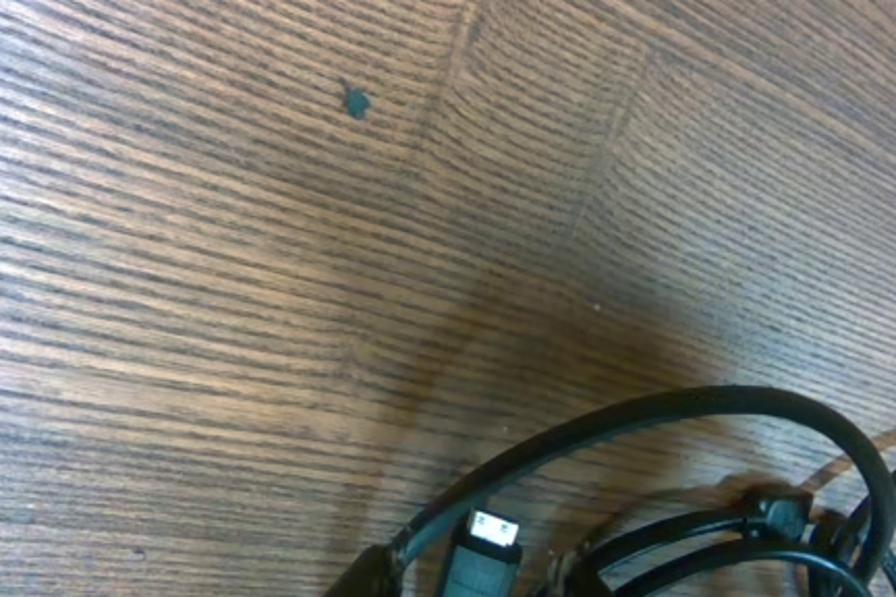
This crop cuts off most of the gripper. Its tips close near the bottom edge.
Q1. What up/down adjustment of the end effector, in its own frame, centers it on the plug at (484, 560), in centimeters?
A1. down by 3.1

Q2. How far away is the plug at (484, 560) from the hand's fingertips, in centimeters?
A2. 4.8

